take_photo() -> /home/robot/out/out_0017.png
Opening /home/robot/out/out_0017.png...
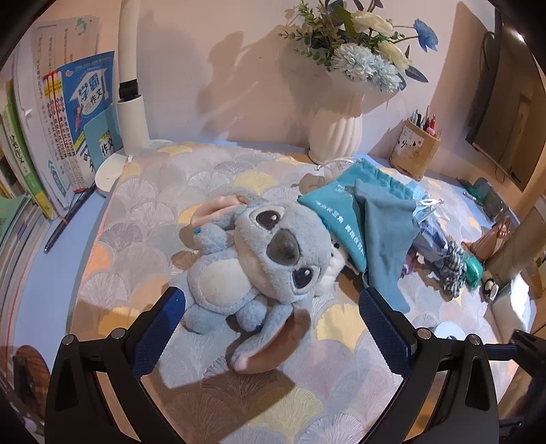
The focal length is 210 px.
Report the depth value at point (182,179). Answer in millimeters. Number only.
254
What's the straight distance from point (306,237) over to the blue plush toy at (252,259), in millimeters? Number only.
36
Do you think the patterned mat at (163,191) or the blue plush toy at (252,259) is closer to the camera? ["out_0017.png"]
blue plush toy
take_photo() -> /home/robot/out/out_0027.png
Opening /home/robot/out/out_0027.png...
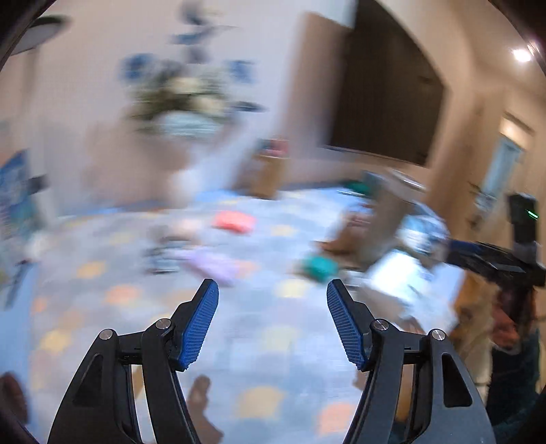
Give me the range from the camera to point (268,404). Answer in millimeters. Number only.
172
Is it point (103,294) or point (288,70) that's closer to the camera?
point (103,294)
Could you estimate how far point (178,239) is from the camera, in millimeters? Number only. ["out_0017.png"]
198
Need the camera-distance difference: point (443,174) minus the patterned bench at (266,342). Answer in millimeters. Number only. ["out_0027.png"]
1328
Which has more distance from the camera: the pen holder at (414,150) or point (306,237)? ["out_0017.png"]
pen holder at (414,150)
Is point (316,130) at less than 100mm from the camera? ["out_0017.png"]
Nope.
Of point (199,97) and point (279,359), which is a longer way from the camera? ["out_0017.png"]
point (199,97)
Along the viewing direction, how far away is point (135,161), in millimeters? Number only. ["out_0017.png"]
238
